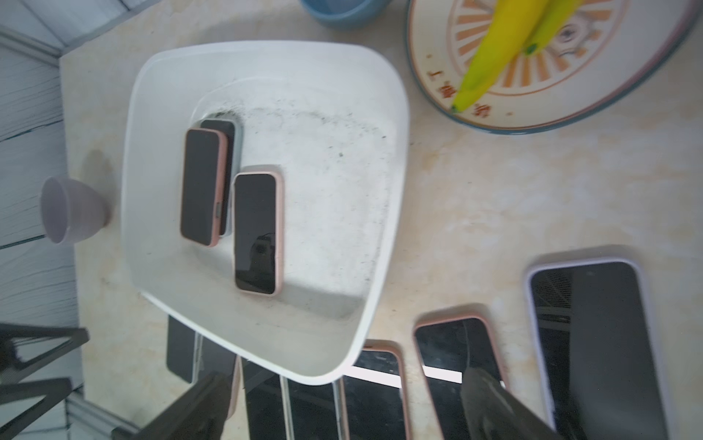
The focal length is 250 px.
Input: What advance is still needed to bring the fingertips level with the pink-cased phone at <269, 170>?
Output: About 25.8 centimetres, forward only.
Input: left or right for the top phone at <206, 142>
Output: Left, judging by the image.
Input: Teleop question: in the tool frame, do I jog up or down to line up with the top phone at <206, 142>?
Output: It's up in the gripper's frame.
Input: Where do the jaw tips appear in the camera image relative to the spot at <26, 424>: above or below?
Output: The jaw tips appear above the spot at <26, 424> in the camera image.
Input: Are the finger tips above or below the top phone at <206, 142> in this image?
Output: The finger tips appear below the top phone at <206, 142> in the image.
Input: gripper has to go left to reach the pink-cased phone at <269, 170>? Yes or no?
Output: yes
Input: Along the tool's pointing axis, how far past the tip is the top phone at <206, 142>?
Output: Roughly 28.9 centimetres.
